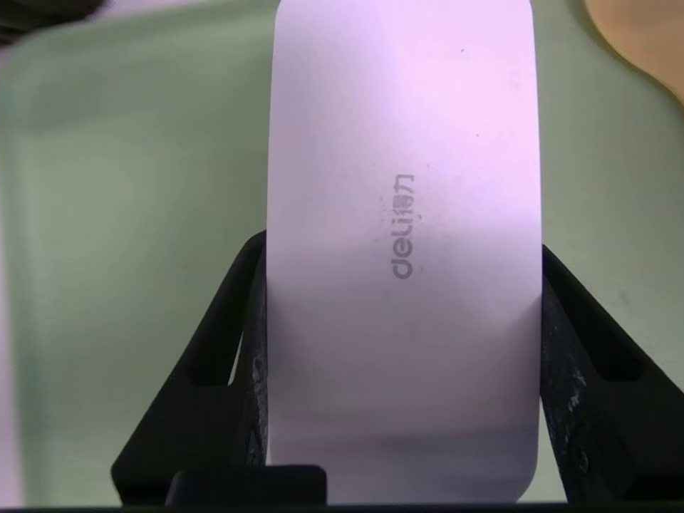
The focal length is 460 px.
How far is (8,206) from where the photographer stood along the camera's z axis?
23.1 centimetres

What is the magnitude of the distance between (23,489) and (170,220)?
0.485 ft

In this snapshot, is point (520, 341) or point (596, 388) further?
point (520, 341)

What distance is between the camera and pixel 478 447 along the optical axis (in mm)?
104

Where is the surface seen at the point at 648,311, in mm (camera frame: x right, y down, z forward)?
(129, 23, 187)

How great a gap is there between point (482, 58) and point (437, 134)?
21 millimetres

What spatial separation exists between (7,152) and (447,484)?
252 millimetres

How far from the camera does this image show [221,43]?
0.219 m

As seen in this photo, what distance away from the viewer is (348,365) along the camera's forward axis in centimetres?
10.4

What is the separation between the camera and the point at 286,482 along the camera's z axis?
0.063 meters

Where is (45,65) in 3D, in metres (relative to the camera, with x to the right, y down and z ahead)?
(-0.147, -0.095, 0.231)

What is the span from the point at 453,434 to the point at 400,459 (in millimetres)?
14

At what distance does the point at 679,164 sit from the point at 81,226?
27.2cm

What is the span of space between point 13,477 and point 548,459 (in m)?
0.251

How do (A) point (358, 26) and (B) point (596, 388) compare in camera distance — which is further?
(A) point (358, 26)

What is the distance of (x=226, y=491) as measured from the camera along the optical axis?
61 millimetres

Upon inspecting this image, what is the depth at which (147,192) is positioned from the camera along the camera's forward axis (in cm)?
22.1

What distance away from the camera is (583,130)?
0.194 meters

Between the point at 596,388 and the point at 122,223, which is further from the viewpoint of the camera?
the point at 122,223

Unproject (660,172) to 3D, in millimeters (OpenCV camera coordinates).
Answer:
(135, -35, 188)

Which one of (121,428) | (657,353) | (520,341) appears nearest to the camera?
(520,341)

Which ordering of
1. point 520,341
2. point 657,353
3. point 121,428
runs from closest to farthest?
point 520,341, point 657,353, point 121,428

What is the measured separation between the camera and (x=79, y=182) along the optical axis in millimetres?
226
